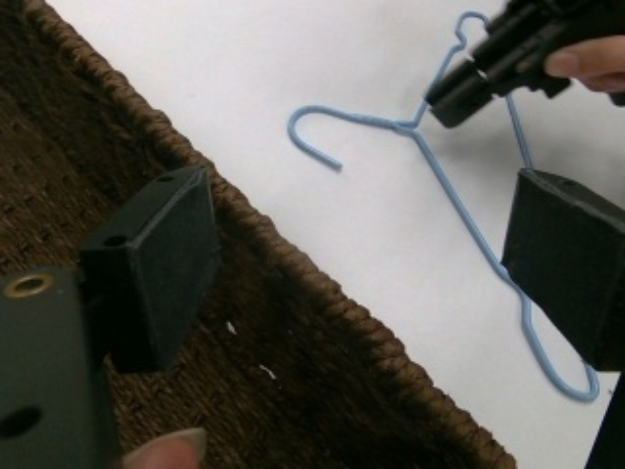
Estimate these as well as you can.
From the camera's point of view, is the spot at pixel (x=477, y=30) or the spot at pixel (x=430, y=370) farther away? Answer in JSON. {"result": "spot at pixel (x=477, y=30)"}
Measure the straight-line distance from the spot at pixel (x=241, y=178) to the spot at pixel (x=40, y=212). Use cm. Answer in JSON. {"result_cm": 11.1}
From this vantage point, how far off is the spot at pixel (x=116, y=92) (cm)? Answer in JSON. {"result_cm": 13.8}
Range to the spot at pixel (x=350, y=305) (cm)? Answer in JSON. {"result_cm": 11.1}
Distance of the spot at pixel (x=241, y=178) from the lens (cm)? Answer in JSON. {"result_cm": 27.4}
